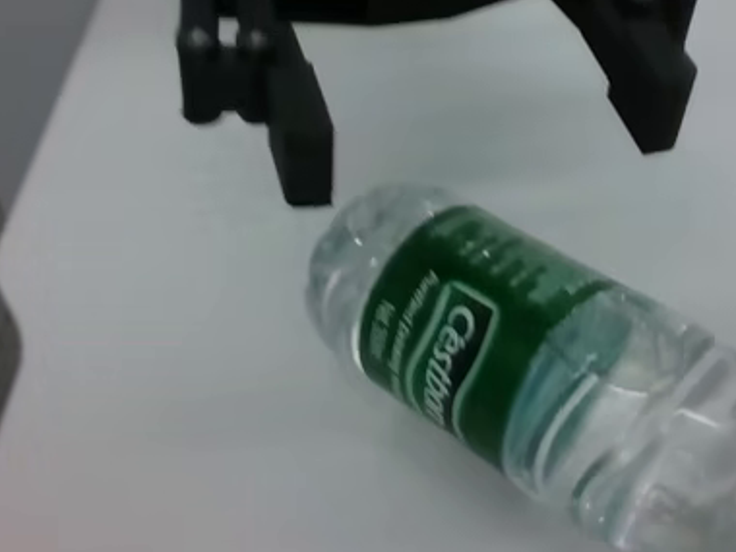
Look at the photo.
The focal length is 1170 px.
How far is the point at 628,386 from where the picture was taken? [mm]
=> 282 mm
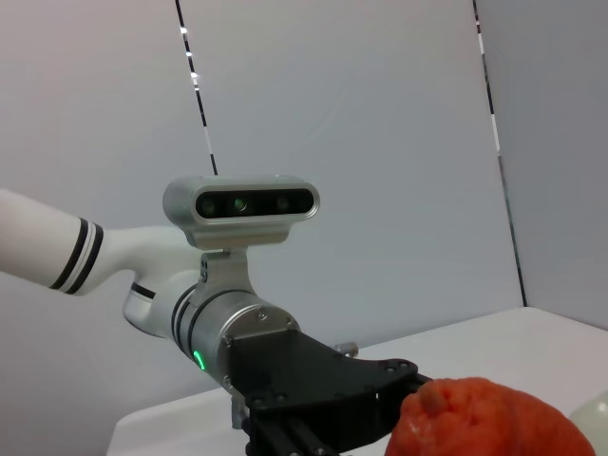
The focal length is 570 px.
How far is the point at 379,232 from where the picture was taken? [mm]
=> 813 mm
